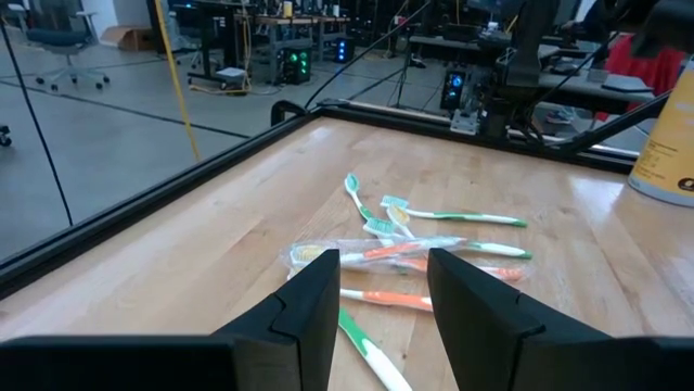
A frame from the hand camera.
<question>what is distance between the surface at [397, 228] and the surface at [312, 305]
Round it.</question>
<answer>It's about 0.31 m.</answer>
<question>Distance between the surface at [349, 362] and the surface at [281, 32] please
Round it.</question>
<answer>roughly 5.65 m</answer>
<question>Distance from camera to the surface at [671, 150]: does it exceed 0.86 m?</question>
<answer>No.</answer>
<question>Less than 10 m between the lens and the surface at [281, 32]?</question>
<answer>Yes.</answer>
